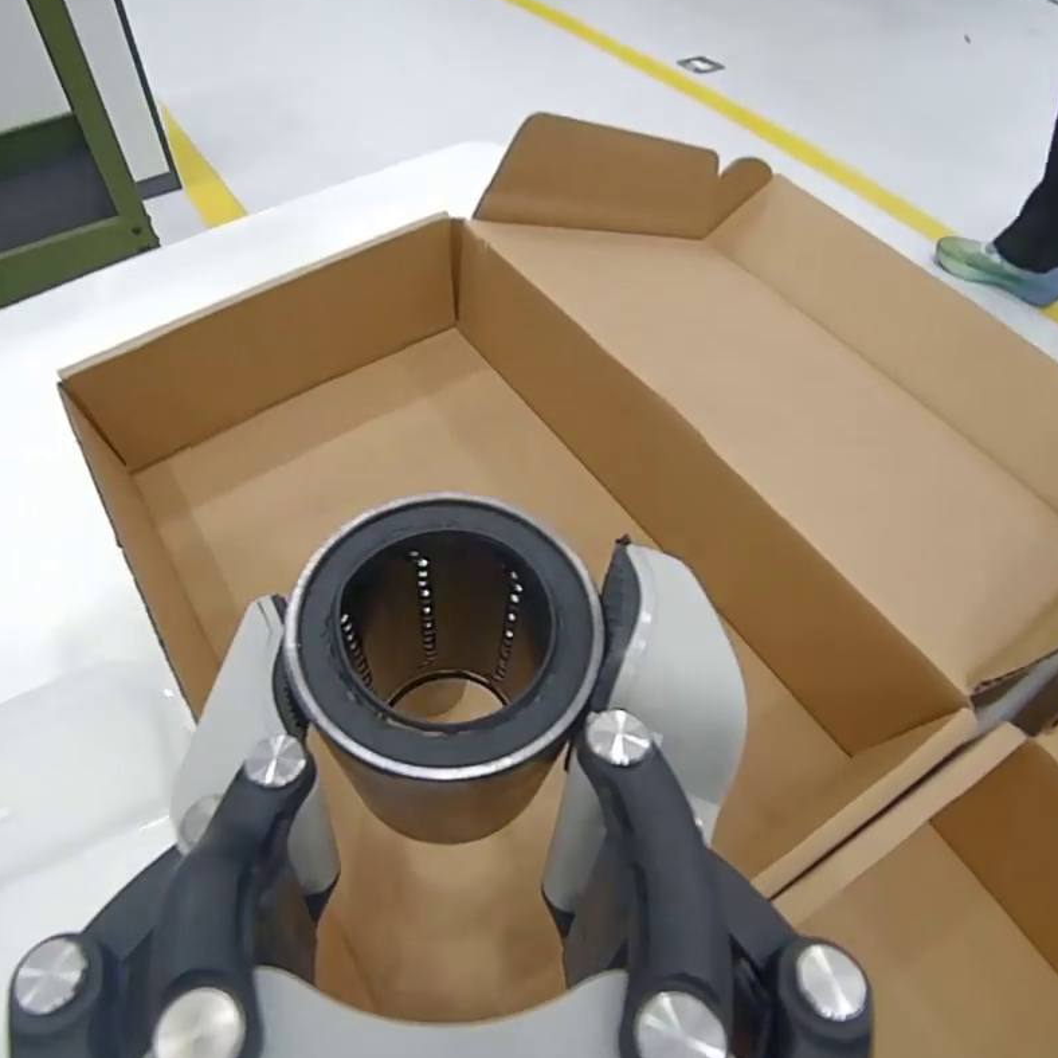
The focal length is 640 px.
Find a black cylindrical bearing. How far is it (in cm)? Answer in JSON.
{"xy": [451, 778], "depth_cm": 9.6}
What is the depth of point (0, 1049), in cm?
21.5
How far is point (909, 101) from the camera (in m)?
1.676
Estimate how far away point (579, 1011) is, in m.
0.060
